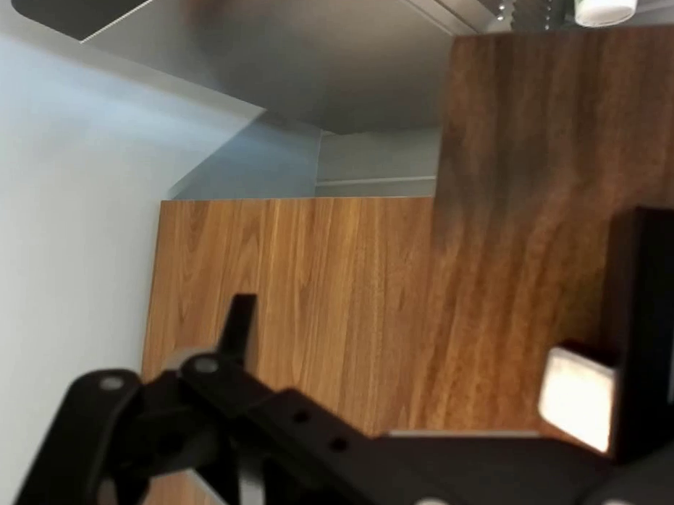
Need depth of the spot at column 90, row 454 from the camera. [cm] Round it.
8 cm

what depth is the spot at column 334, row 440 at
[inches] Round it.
3 in

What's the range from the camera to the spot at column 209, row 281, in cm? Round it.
70 cm

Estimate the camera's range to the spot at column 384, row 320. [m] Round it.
0.51 m

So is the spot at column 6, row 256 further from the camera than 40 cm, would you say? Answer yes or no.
Yes

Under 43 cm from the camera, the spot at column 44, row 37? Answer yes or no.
No

